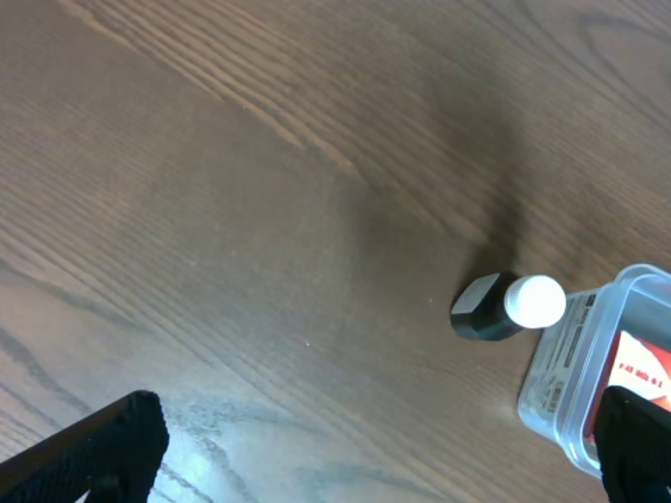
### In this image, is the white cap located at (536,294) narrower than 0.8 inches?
No.

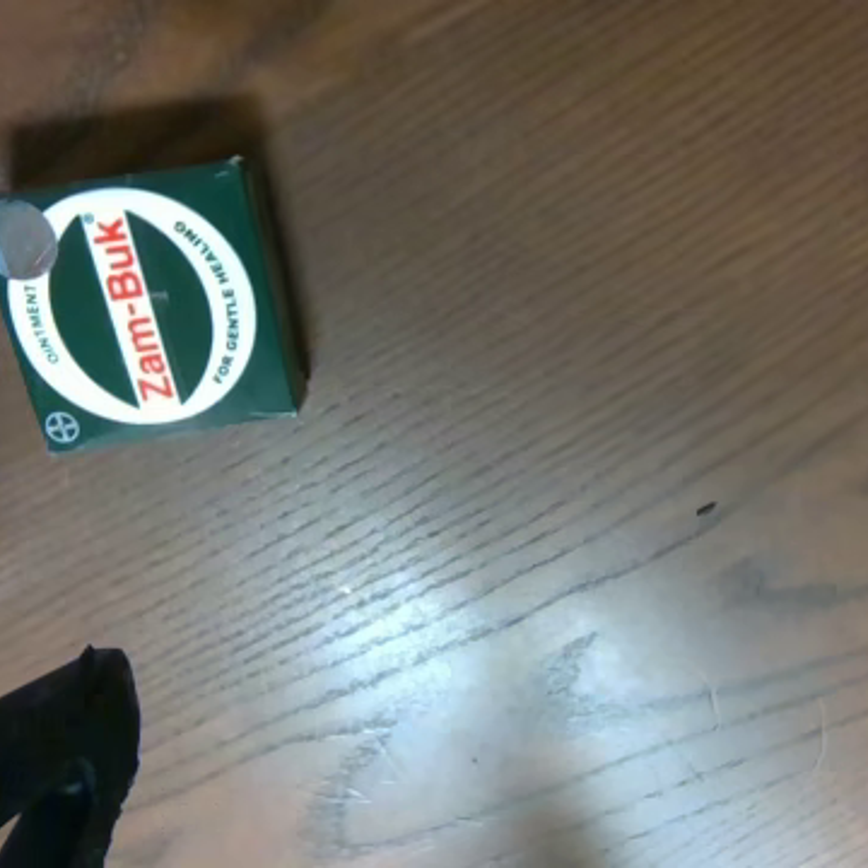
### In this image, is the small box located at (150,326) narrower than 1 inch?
No.

